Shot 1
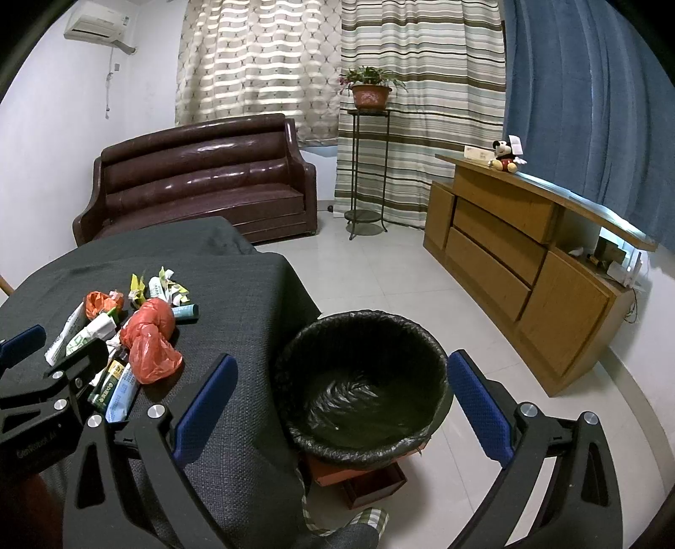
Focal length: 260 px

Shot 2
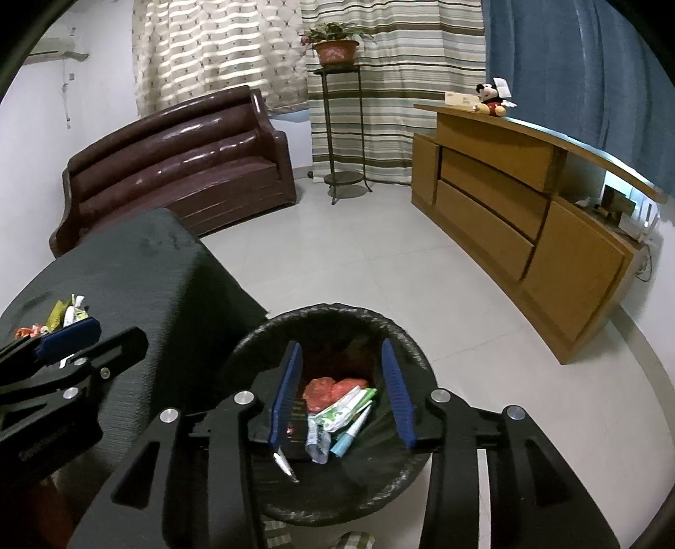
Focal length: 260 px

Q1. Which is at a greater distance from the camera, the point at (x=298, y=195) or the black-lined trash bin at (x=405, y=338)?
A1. point at (x=298, y=195)

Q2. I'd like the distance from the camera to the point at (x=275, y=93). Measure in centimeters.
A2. 164.7

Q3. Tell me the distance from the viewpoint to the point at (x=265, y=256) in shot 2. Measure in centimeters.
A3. 129.7

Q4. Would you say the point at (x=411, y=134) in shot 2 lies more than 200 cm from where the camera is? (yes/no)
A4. No

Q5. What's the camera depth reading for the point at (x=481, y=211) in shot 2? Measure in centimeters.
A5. 95.2

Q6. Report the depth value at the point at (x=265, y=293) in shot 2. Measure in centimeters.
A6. 109.1

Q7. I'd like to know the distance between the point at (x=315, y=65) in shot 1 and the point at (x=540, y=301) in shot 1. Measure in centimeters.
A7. 235.5

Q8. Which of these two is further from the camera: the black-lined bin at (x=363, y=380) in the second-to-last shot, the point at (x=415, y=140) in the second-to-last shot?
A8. point at (x=415, y=140) in the second-to-last shot

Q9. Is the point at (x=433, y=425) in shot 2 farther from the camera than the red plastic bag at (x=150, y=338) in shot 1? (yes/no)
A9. No

